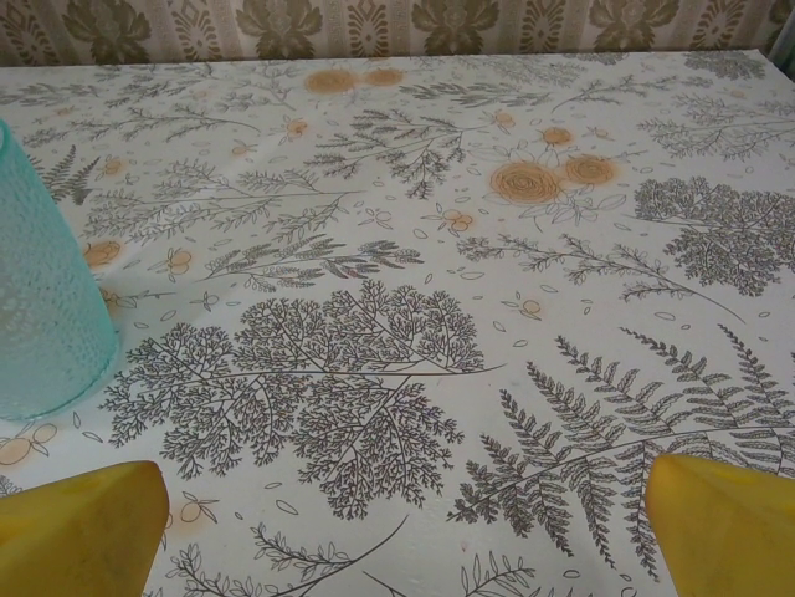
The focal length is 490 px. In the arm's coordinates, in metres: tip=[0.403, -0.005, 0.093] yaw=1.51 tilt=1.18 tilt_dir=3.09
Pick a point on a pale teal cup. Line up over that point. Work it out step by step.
Pale teal cup: pixel (37, 297)
Going straight down, the gripper lands at: (413, 581)
Gap right in the image ≈ -0.121 m
Gap up in the image ≈ 0.071 m
Image right, in the arm's axes = (cos(yaw), sin(yaw)) = (cos(1.51), sin(1.51)) = (0.061, 0.998)
Image up, in the arm's axes = (-sin(yaw), cos(yaw)) = (-0.998, 0.061)
Move = gap right · image right + gap up · image up = -0.121 · (0.061, 0.998) + 0.071 · (-0.998, 0.061) = (-0.078, -0.116) m
Target = tip + move = (0.403, -0.005) + (-0.078, -0.116) = (0.325, -0.121) m
Distance to move = √((-0.078)² + (-0.116)²) = 0.140 m
Lined up already (within 0.02 m)? 0.140 ≥ 0.02, so no
